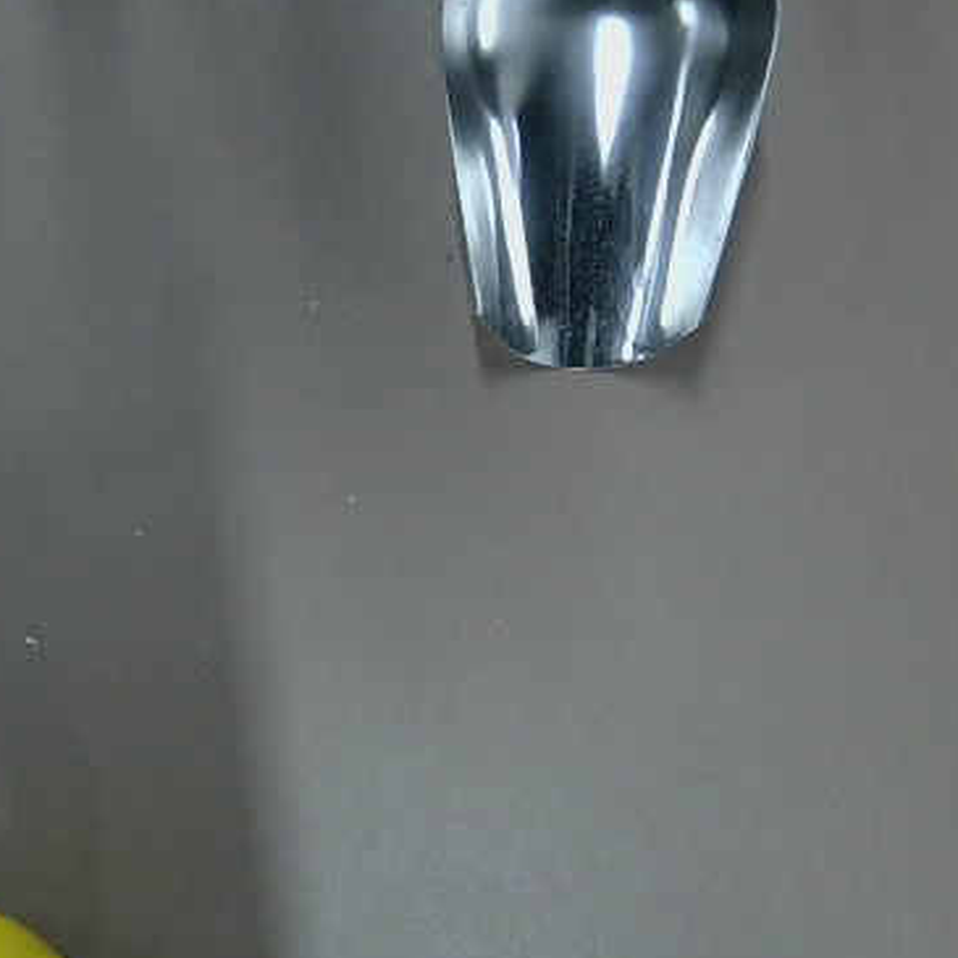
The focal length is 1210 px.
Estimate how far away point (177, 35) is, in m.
0.392
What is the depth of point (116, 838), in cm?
39.6
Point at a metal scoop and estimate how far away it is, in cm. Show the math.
Pixel: (612, 9)
Endpoints: (450, 115), (757, 115)
Span in the image = 757 - 450 = 307 px
Actual span: about 9.1 cm
Distance = focal length * actual span / span in the image = 1210 * 9.1 / 307 = 35.9 cm
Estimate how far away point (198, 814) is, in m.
0.394
